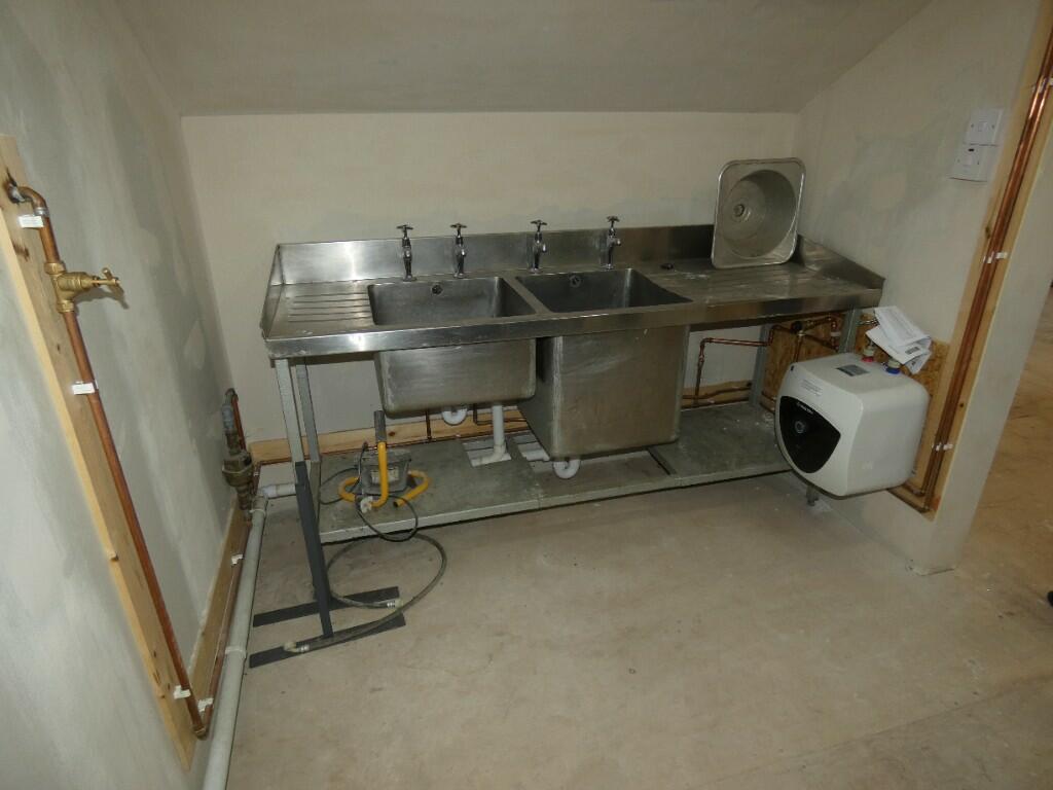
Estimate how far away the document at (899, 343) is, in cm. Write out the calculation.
Endpoints: (872, 310), (930, 357)
Actual span ≈ 24.9 cm
Span in pixels = sqrt((930 - 872)^2 + (357 - 310)^2) = 75 px
Focal length ≈ 610 px
Distance = focal length * actual span / span in pixels = 610 * 24.9 / 75 = 202.5 cm
